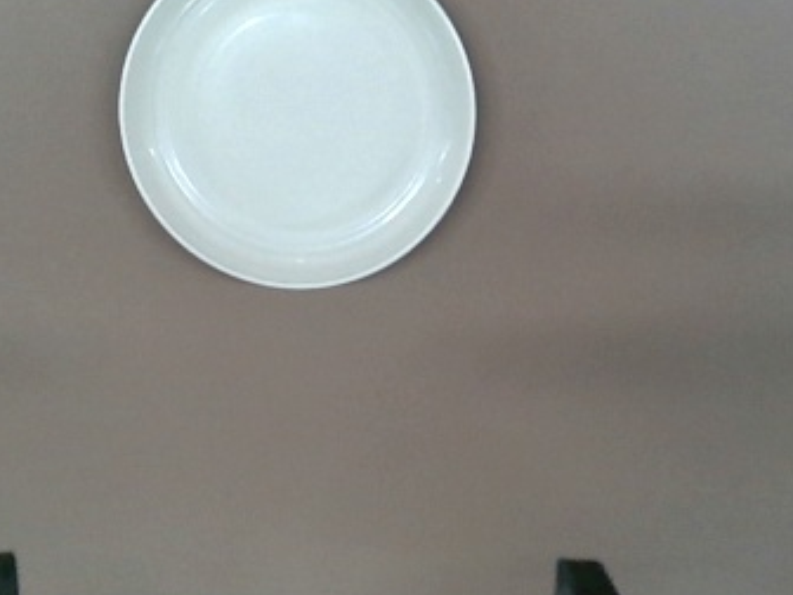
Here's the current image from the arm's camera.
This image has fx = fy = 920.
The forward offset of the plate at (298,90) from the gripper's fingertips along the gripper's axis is 37.4 cm.
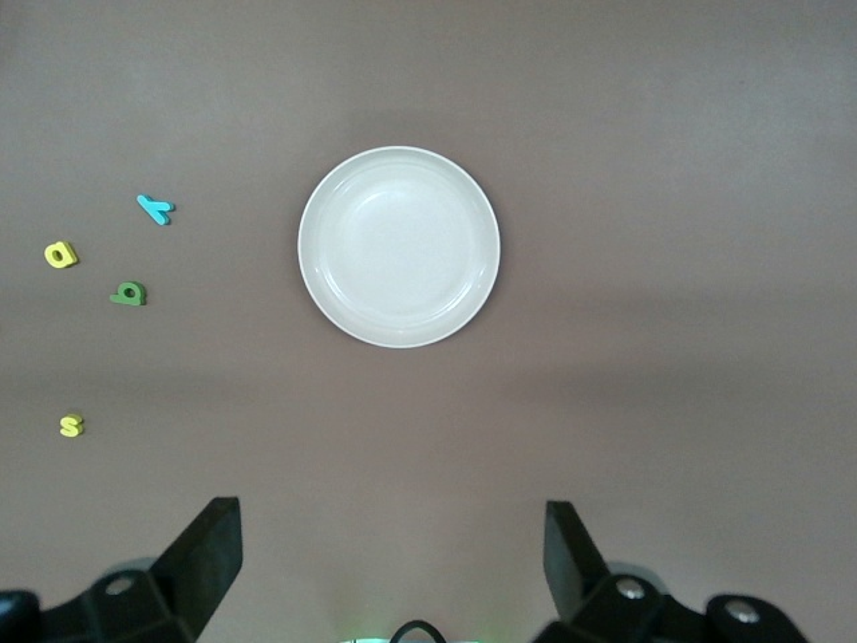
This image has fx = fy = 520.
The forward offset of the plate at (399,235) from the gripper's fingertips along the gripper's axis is 37.4 cm.
